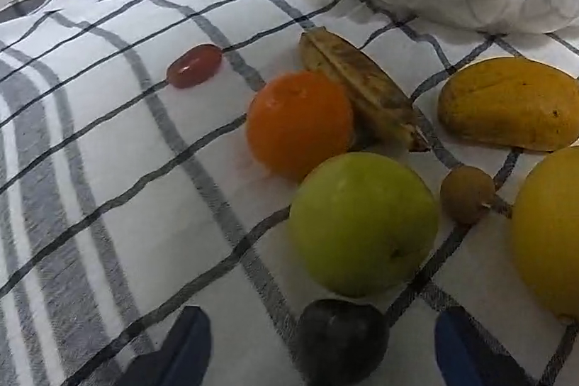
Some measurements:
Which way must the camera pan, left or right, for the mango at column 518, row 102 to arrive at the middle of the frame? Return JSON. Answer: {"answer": "right"}
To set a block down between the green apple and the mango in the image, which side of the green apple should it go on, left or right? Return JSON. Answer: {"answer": "right"}
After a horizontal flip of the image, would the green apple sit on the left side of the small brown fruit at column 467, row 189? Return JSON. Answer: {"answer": "no"}
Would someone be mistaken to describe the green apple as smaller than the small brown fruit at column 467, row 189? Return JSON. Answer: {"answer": "yes"}
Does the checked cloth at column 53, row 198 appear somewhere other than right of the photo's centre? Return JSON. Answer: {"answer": "yes"}
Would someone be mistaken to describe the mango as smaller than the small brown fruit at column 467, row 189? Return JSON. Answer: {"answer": "yes"}
